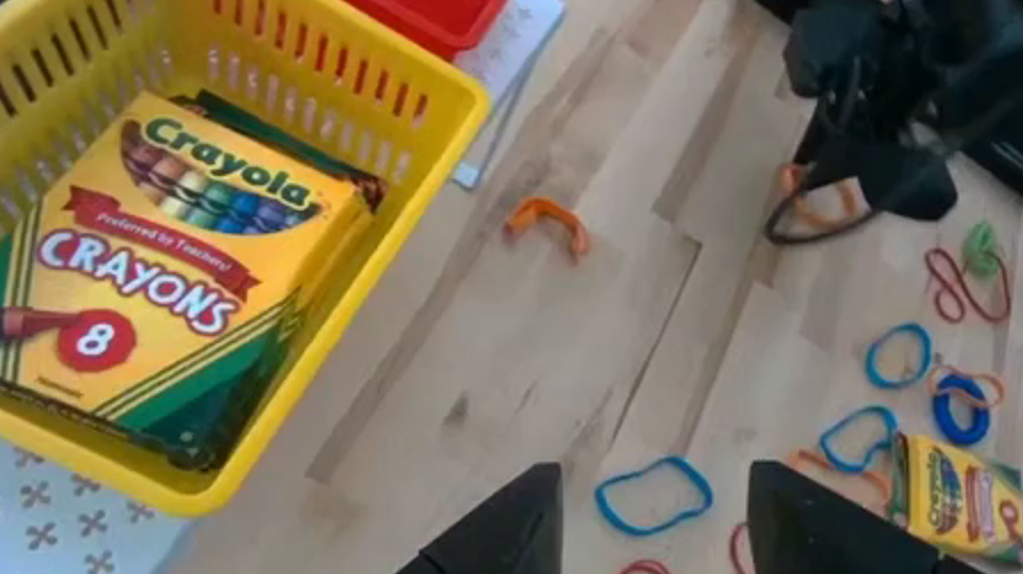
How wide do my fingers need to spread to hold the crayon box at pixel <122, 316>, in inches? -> 2.9 inches.
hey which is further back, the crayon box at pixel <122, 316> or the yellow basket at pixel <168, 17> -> The yellow basket.
